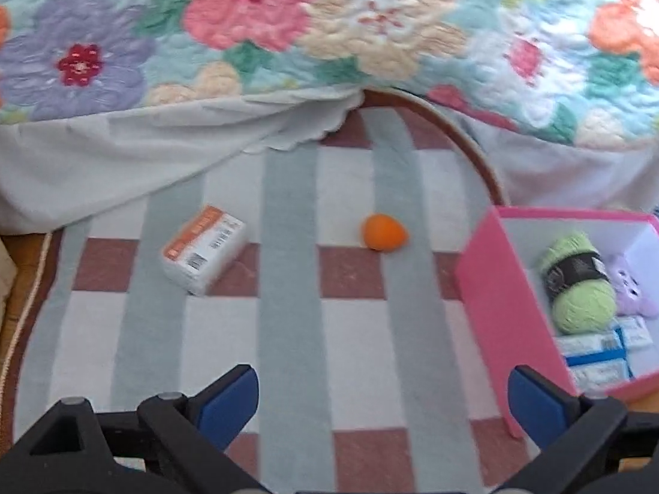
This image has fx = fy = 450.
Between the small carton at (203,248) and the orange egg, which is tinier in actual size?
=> The orange egg
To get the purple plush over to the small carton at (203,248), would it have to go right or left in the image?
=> Left
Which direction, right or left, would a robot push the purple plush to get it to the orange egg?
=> Left
